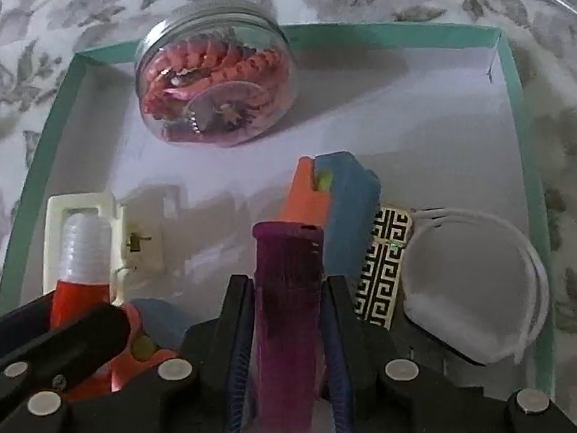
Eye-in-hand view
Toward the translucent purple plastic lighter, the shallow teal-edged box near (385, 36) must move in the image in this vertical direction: down.
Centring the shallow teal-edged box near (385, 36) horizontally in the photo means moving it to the left.
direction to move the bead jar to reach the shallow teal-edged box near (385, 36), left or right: right
